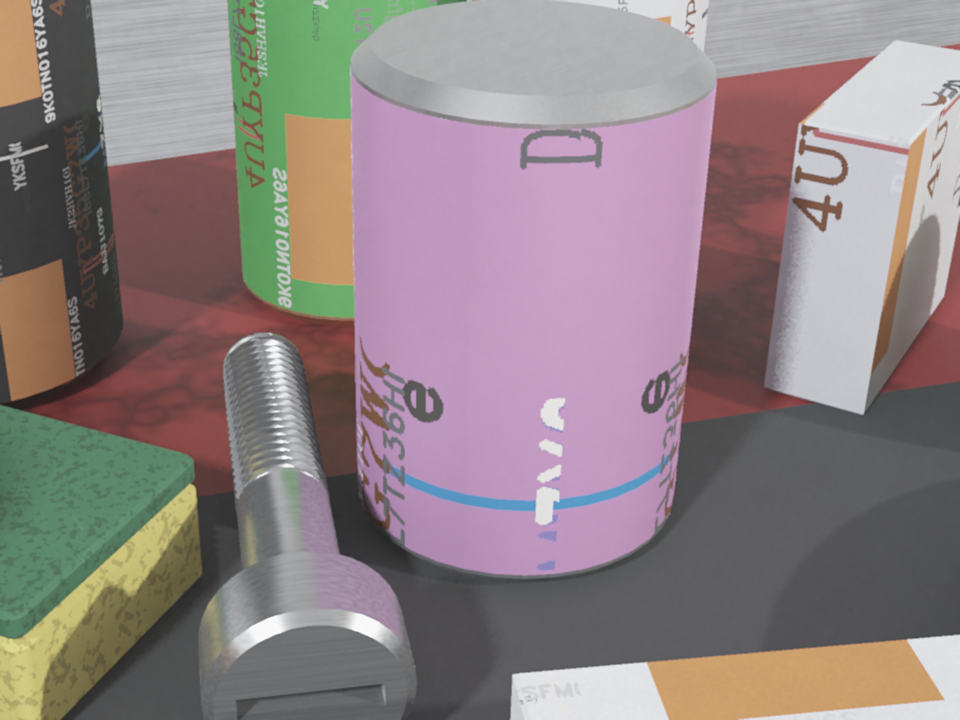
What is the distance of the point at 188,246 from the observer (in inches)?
18.70

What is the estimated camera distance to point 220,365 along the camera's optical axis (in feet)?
1.336

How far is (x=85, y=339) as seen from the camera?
0.387m

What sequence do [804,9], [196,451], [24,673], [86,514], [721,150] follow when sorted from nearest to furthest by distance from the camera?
[24,673] < [86,514] < [196,451] < [721,150] < [804,9]

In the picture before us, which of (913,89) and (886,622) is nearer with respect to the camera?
(886,622)

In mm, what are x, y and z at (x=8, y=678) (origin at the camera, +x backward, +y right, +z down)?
(-268, -85, 57)

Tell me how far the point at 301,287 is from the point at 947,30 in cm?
65.8

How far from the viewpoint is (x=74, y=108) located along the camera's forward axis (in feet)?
1.191

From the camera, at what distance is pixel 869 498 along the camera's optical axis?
1.170 ft

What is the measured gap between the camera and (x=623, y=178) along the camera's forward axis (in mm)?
279

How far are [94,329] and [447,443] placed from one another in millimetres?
128

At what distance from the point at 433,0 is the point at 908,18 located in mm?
617

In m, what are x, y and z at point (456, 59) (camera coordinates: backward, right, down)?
(-0.289, -0.005, -0.058)

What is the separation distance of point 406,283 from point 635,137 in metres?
0.054

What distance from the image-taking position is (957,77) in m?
0.399

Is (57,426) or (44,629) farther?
(57,426)

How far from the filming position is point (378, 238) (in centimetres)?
29.8
